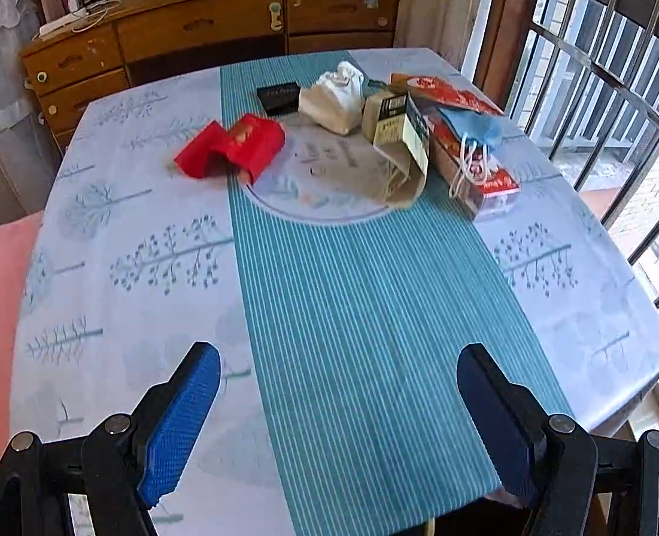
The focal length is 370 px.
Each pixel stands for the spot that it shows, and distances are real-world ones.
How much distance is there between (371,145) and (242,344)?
0.266m

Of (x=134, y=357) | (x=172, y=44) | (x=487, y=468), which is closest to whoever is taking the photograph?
(x=487, y=468)

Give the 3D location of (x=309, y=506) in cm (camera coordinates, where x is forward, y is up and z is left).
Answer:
(19.7, -15.2, 1.3)

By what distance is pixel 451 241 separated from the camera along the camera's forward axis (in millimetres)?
322

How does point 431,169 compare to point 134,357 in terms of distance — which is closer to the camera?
point 134,357

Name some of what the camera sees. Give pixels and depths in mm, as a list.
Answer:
- blue face mask [472,130]: 342 mm
- green-and-cream carton [397,133]: 294 mm
- wooden sideboard [215,25]: 816 mm
- table [352,312]: 279 mm
- red packet [233,148]: 338 mm
- white crumpled bag [334,103]: 384 mm

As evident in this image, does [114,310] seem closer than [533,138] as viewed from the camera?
Yes

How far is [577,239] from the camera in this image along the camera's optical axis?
32.8 centimetres

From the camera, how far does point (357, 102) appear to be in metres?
0.401

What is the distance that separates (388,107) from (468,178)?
0.104 meters

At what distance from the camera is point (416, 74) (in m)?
0.525

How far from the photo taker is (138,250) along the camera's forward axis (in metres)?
0.309

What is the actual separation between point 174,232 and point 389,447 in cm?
26.1

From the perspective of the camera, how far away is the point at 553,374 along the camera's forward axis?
24.6 centimetres

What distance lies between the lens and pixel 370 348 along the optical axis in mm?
262

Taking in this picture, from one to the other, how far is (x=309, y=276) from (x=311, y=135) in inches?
7.88

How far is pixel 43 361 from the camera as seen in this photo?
239mm

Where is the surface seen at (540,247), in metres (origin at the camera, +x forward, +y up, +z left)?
(0.320, 0.019, -0.209)
